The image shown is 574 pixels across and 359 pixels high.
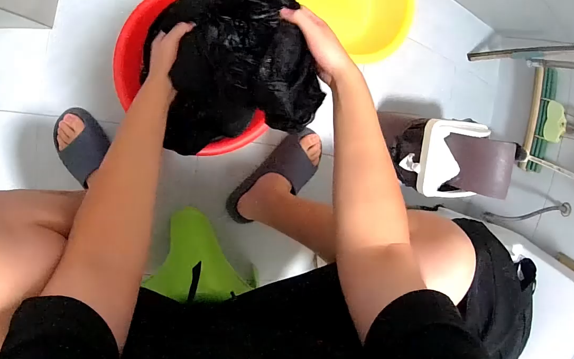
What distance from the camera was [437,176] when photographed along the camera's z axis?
719mm

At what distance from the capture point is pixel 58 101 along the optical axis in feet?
1.870

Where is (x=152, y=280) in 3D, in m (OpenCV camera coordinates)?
(-0.254, 0.200, 0.573)

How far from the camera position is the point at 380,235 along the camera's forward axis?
398 mm

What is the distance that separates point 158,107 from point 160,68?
0.195 feet

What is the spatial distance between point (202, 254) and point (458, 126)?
65.6cm

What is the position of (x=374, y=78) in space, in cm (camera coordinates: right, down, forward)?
(26.0, -28.6, 89.0)

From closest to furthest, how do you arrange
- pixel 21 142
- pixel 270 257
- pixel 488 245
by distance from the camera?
pixel 21 142 → pixel 488 245 → pixel 270 257

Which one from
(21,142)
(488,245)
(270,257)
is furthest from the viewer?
(270,257)

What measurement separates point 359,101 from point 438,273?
0.863ft

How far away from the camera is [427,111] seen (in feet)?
3.186

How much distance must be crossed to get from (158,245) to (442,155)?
680 mm

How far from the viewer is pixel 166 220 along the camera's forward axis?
73.9 cm

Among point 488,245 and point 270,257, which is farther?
point 270,257

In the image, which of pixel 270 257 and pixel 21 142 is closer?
pixel 21 142

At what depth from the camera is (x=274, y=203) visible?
712 mm

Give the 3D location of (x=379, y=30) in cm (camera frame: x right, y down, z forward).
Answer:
(25.3, -37.7, 75.8)

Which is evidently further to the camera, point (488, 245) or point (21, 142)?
point (488, 245)

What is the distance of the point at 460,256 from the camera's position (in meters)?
0.431

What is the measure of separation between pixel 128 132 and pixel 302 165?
48.7cm

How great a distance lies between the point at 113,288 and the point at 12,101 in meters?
0.584

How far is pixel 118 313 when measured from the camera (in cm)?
27.0

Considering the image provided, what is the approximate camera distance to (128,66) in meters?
0.532
